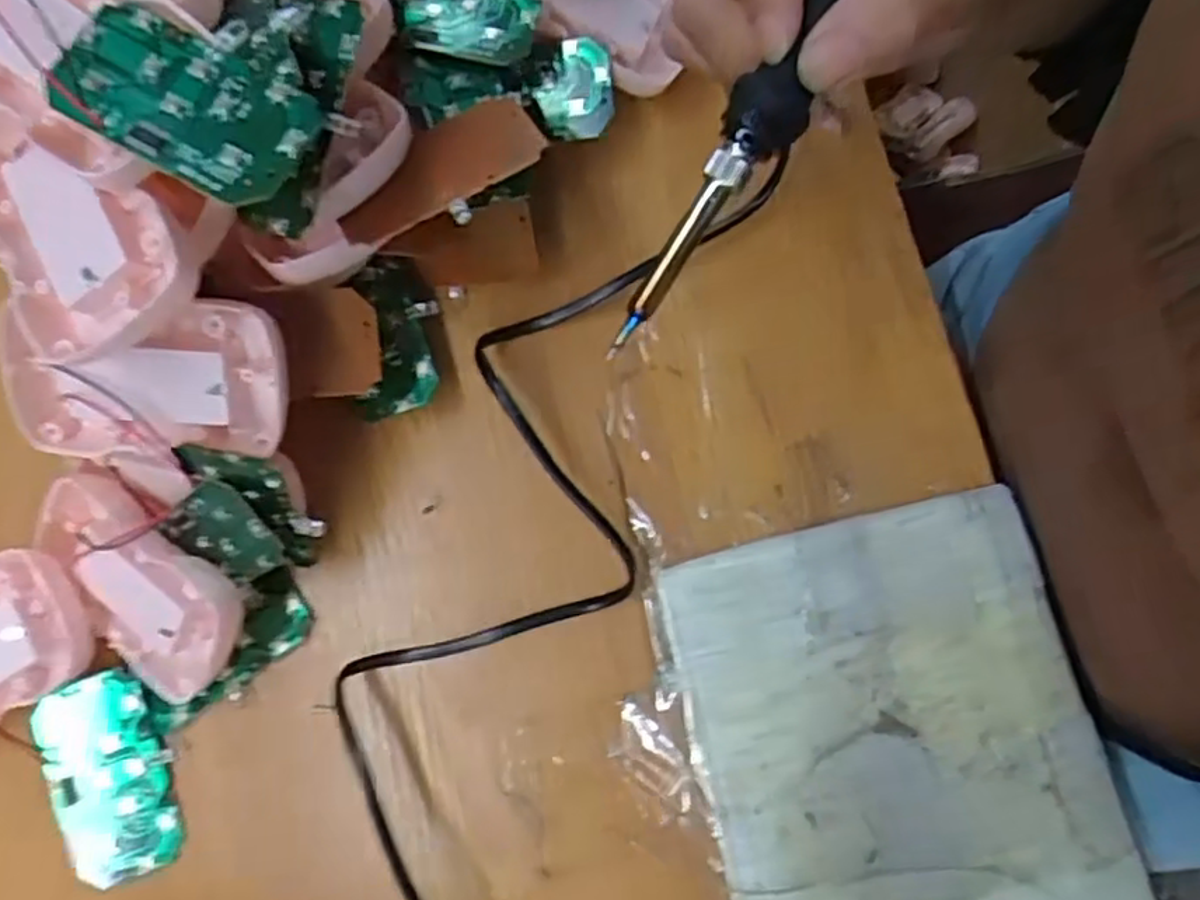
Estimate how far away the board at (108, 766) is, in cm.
31.5
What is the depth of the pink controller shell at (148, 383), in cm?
28.2
